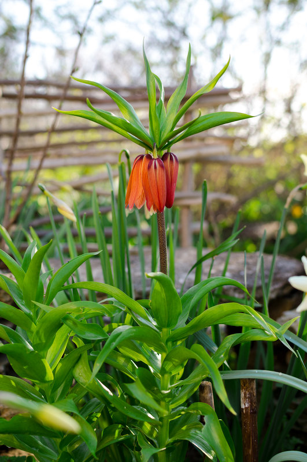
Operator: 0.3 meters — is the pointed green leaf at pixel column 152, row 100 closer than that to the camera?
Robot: No
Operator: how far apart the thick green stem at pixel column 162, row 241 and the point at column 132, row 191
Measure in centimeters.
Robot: 6.4 centimeters
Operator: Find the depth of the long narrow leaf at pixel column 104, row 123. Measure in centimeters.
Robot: 57.6 centimeters
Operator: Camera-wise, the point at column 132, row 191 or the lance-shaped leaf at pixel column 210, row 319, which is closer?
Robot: The lance-shaped leaf at pixel column 210, row 319
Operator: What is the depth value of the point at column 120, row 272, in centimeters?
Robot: 77.1 centimeters
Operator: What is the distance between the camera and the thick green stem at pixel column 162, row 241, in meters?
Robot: 0.612 meters
